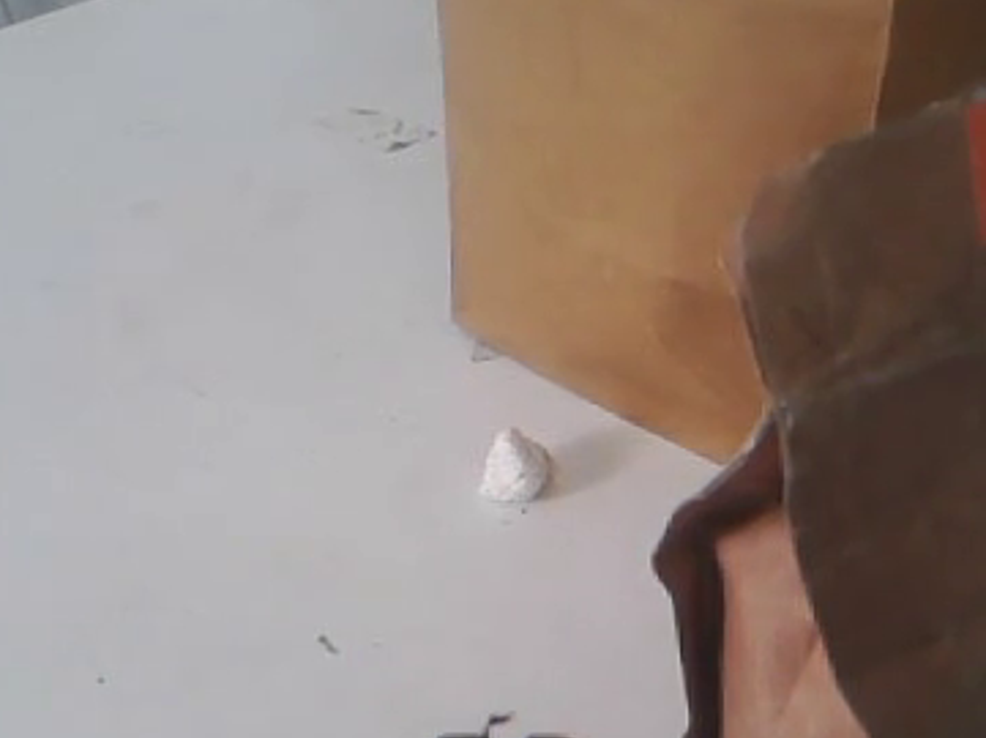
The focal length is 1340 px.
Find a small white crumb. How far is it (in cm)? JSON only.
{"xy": [517, 474], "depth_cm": 35.0}
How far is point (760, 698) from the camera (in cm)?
17.6
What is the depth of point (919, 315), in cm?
14.0
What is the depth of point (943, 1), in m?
0.256
